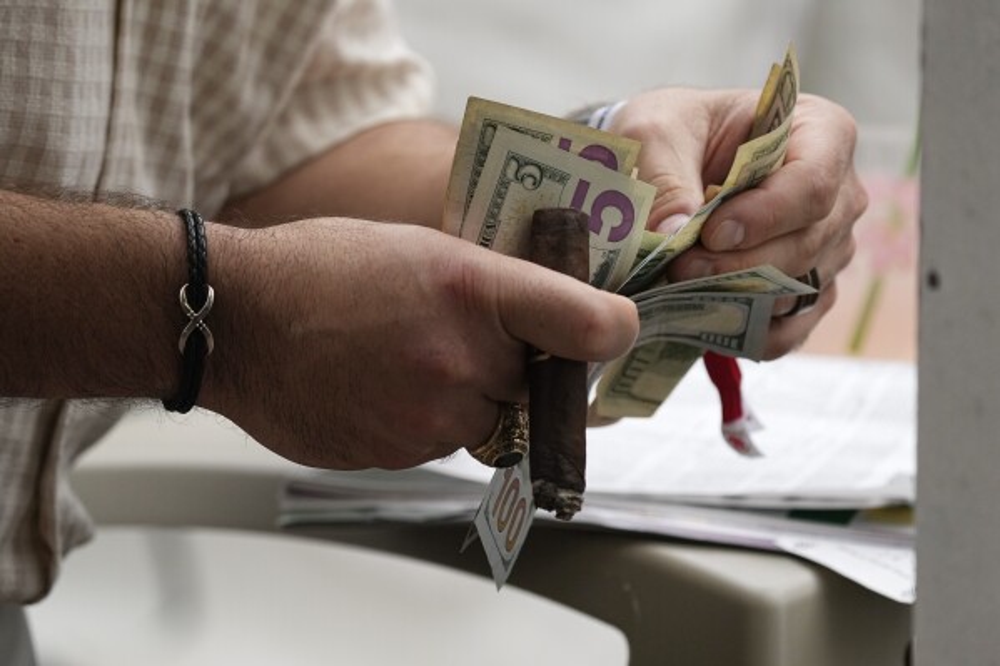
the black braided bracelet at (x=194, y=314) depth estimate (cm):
80.3
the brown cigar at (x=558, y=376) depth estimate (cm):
79.4
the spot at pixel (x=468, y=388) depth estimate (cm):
80.4
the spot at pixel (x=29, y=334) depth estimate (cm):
81.7
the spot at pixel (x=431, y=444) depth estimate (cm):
82.2
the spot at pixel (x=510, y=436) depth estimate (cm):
82.3
